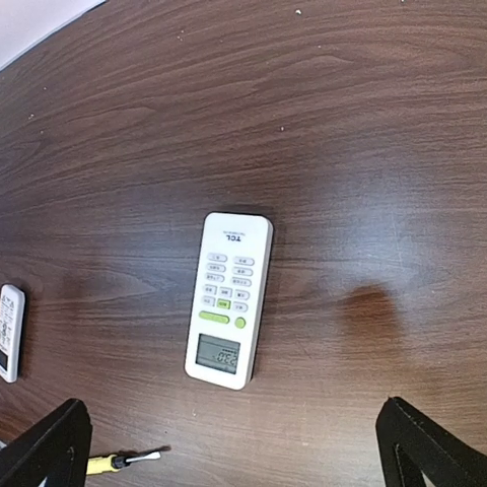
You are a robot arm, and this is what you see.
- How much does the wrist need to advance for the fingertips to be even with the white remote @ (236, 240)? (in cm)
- approximately 18.4 cm
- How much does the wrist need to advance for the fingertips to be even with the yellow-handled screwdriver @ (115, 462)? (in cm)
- approximately 11.6 cm
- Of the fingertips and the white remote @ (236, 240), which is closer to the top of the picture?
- the white remote @ (236, 240)
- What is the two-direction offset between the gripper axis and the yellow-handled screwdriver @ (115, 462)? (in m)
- left: 0.121 m; down: 0.244 m
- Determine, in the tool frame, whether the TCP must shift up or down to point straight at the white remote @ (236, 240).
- down
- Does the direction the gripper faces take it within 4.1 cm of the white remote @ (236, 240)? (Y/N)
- Y
